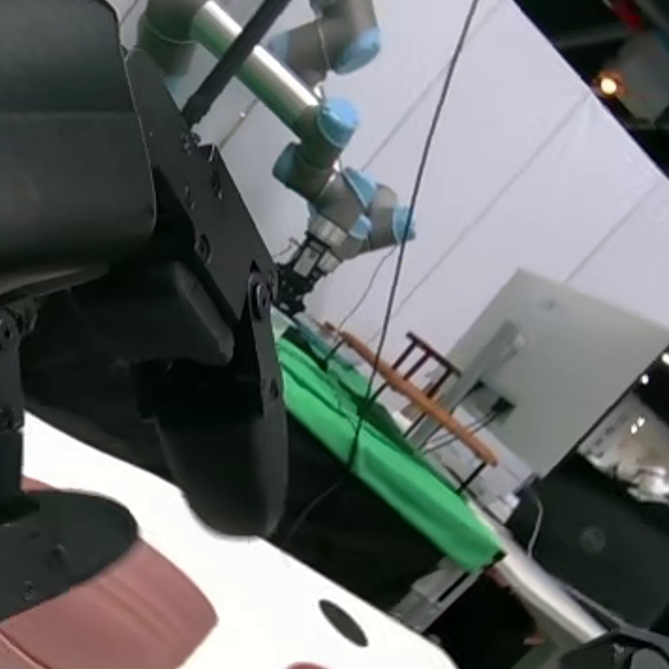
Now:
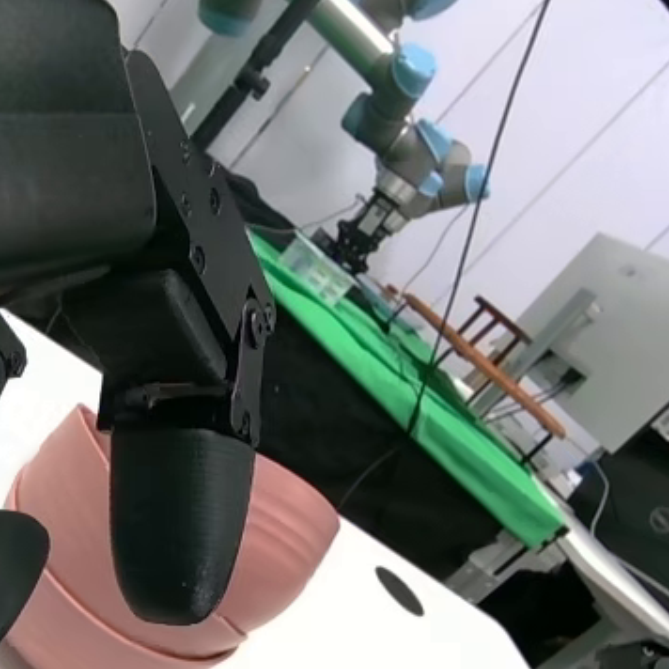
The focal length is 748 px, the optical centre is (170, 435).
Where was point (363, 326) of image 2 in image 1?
[301, 364]
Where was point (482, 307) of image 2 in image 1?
[413, 342]
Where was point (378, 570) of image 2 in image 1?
[321, 603]
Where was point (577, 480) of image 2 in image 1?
[514, 503]
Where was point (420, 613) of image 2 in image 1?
[363, 644]
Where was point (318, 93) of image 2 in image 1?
[249, 144]
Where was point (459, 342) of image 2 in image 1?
[394, 377]
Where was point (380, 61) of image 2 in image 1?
[306, 113]
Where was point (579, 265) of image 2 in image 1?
[503, 300]
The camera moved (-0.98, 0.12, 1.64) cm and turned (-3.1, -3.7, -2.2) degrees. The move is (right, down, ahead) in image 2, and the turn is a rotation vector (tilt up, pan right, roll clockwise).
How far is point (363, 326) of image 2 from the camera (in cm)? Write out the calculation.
Match in image 1: (301, 364)
Lens distortion: small
Corrected for the turn = (301, 364) rotated by (3.1, 3.7, 2.2) degrees = (356, 328)
Parallax in x = 356 - 363 = -7 px, too small to triangulate
Estimated depth: about 118.8 cm
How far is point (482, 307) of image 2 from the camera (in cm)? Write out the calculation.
Match in image 1: (413, 342)
Lens distortion: small
Corrected for the turn = (413, 342) rotated by (3.1, 3.7, 2.2) degrees = (474, 309)
Parallax in x = 474 - 482 = -8 px, too small to triangulate
Estimated depth: about 132.1 cm
